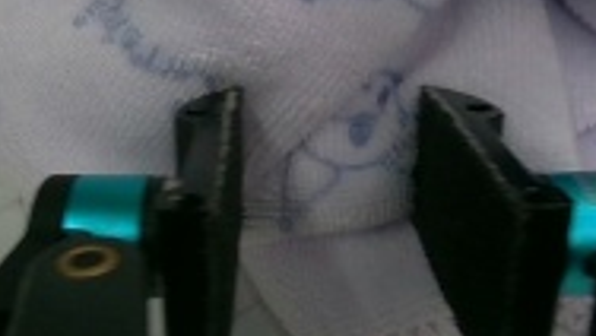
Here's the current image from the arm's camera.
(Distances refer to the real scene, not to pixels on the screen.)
How far off is the point at (559, 42) from the point at (550, 245)?
About 0.043 meters, straight-line.
So how far away from us is the point at (331, 131) in this picture?
0.098 meters, roughly.
Please report the distance between the lens and the point at (559, 42).
Approximately 0.102 meters.
